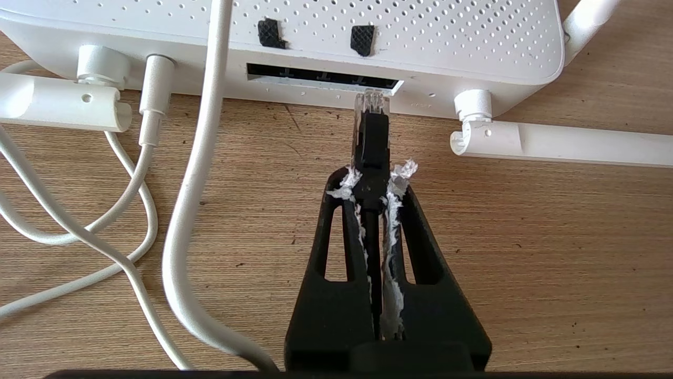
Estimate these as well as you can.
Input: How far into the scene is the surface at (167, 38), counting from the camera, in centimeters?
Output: 10.0cm
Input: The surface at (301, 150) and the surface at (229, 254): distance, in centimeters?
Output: 4.7cm
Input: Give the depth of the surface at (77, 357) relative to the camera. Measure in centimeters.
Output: 10.4cm
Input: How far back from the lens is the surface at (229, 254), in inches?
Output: 4.7in
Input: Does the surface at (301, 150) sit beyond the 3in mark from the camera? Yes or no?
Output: yes
